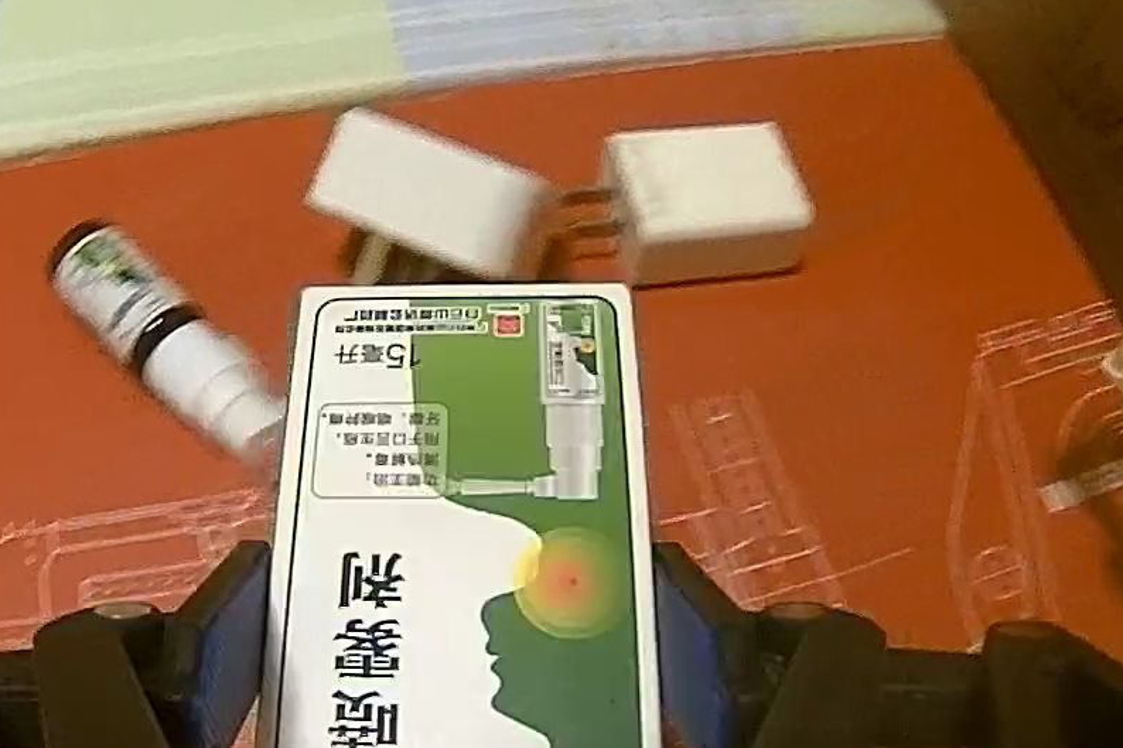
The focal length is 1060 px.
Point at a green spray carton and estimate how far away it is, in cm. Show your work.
Location: (464, 584)
Edges: (273, 568), (652, 568)
Span in the image = 652 - 273 = 379 px
Actual span ~ 5.1 cm
Distance = focal length * actual span / span in the image = 1060 * 5.1 / 379 = 14.3 cm
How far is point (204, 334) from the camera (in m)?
0.261
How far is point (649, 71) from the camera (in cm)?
35.1
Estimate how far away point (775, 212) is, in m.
0.284
